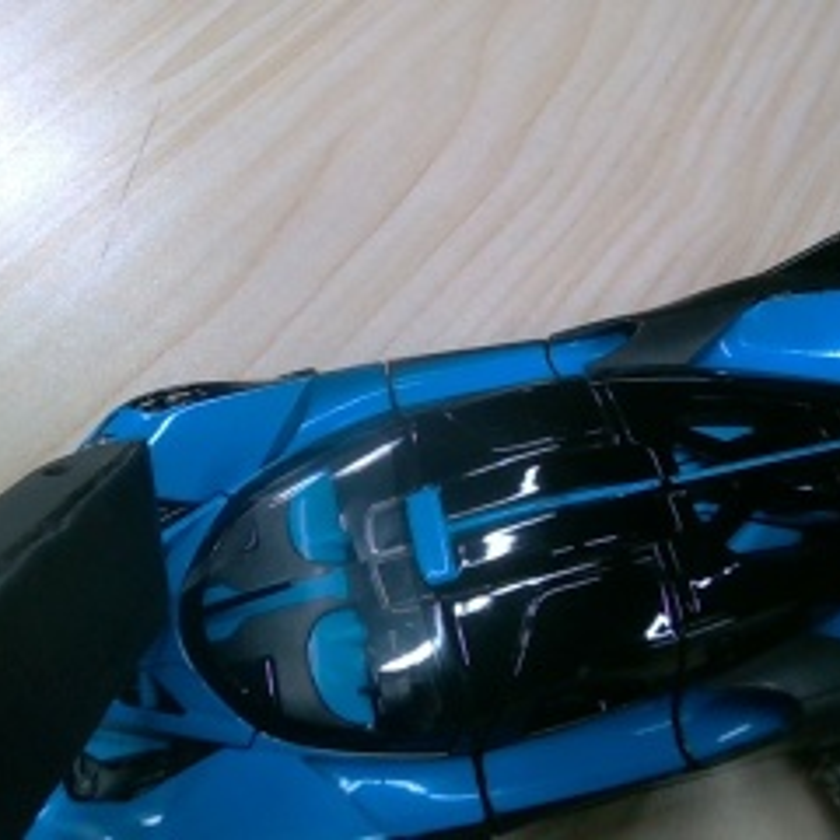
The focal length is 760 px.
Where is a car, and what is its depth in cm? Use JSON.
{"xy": [526, 544], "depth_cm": 8.8}
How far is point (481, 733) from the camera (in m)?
0.09
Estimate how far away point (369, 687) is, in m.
0.09
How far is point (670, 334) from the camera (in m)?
0.11
